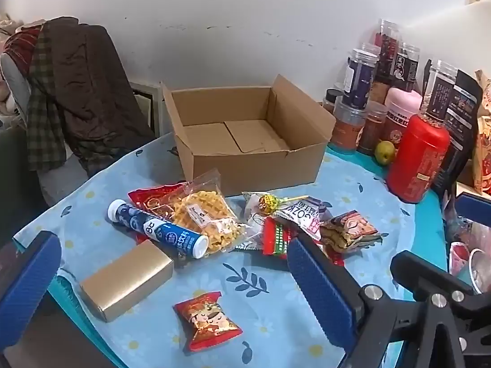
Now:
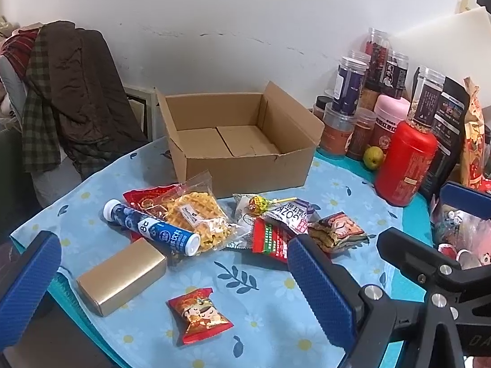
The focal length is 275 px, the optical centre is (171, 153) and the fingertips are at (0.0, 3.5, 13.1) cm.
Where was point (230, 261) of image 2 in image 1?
[240, 263]
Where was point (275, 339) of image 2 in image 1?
[285, 345]
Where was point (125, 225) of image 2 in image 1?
[130, 226]
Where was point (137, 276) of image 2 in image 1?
[143, 280]
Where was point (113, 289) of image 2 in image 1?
[118, 294]
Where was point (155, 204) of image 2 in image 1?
[162, 203]
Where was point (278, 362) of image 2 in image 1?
out of view
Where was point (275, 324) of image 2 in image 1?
[286, 330]
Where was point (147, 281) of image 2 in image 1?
[154, 285]
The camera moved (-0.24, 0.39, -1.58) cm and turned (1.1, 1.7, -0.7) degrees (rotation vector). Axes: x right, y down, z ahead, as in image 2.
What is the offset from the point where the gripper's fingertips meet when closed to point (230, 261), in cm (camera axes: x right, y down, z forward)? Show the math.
Match in image 1: (240, 263)
Lens distortion: too large to triangulate
Estimated depth ≈ 33.6 cm
Right of the camera ≈ 7.8 cm
Down from the camera ≈ 14.2 cm
From the fingertips = (right, down, depth) − fingertips = (7.8, 14.2, 33.6) − (0.0, 3.5, 13.1) = (7.8, 10.7, 20.5) cm
Is that point where the fingertips would close? no
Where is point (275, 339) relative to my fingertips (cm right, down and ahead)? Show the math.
Match in image 1: (285, 345)
Lens distortion: too large to triangulate
Estimated depth ≈ 23.7 cm
Right of the camera ≈ 11.4 cm
Down from the camera ≈ 20.5 cm
From the fingertips = (right, down, depth) − fingertips = (11.4, 20.5, 23.7) − (0.0, 3.5, 13.1) = (11.4, 17.0, 10.6) cm
Is that point where the fingertips would close? no
